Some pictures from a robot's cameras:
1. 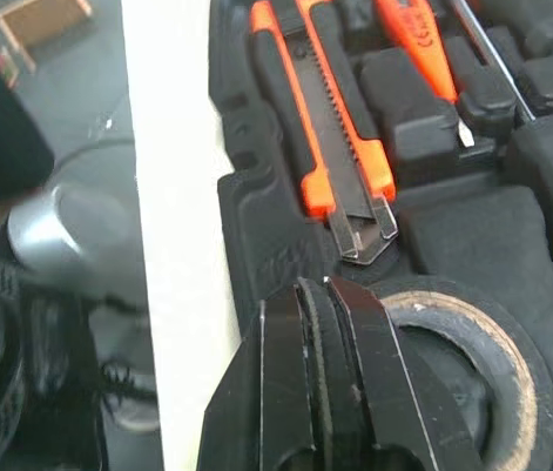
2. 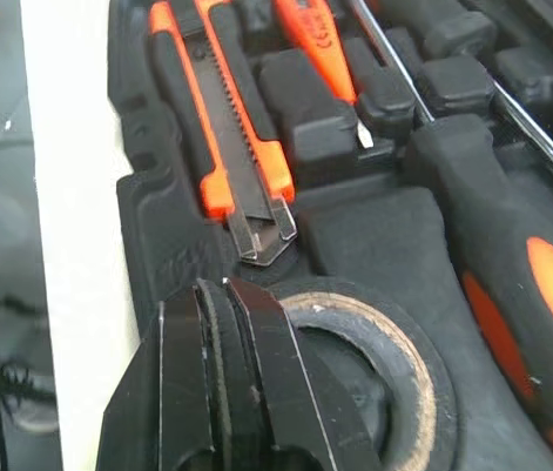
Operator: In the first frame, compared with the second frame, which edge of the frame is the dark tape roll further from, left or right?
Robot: Left.
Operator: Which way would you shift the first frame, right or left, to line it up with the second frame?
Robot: Left.
